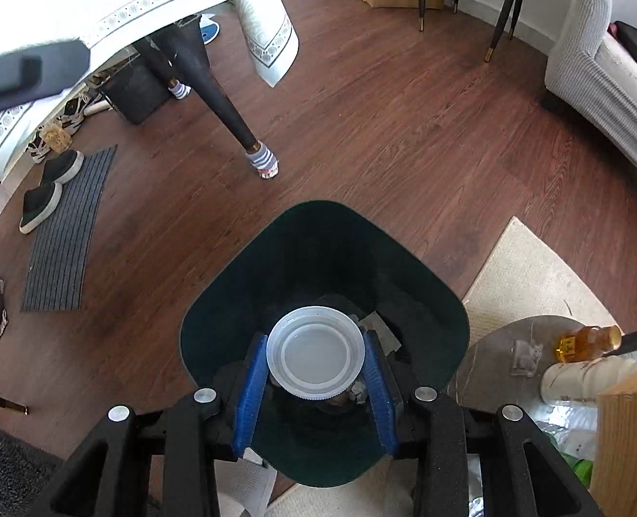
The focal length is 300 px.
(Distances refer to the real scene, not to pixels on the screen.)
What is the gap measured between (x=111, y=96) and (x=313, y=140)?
0.68m

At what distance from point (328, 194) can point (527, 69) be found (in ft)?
3.33

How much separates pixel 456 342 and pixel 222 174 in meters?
0.62

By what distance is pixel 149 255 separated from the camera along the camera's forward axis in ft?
2.02

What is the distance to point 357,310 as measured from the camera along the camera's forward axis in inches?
20.31

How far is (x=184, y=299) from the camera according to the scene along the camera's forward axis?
0.57 m

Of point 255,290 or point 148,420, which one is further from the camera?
point 255,290

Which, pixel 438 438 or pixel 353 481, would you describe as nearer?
pixel 438 438

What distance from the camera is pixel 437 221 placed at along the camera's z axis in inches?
22.74

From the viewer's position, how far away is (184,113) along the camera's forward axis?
0.80 m

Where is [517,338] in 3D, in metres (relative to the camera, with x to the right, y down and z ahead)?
(0.291, 0.116, 0.354)

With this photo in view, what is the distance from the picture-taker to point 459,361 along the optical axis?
22.0 centimetres

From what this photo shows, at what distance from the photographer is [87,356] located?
54.1 centimetres

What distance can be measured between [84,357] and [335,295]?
2.101 ft

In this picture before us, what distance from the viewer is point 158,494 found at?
1.368 ft

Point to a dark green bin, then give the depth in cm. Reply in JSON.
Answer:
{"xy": [228, 303], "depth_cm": 31.2}

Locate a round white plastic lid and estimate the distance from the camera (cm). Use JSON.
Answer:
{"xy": [314, 356], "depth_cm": 12.1}

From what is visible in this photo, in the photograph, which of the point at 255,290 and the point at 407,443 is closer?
the point at 407,443

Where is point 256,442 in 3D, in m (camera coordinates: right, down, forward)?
(-0.055, 0.165, 0.225)

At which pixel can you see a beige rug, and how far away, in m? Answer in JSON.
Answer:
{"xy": [534, 274], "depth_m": 0.508}
